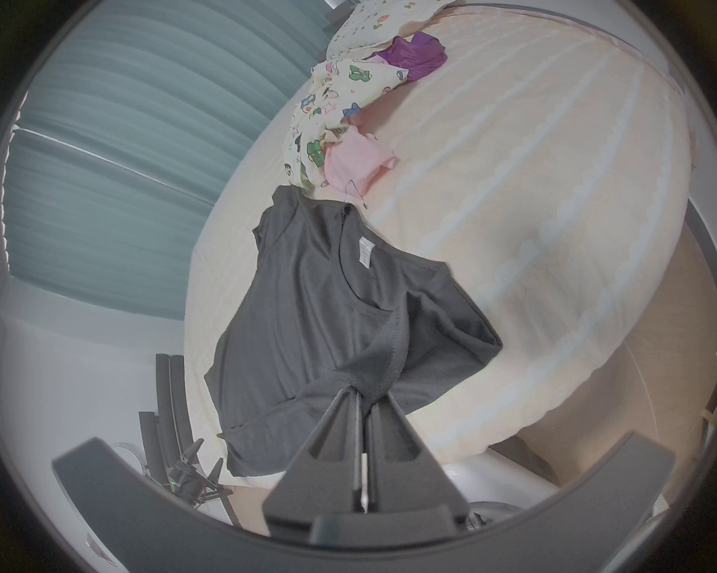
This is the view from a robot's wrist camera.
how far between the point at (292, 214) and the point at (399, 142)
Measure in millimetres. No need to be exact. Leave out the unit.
215
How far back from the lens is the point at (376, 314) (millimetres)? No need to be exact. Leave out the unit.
194
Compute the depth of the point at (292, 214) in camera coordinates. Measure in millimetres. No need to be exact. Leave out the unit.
326
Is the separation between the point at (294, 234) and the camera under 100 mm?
no
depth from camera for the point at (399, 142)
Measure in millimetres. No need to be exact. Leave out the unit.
239
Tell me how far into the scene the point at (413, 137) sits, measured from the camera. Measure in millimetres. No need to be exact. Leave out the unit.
228
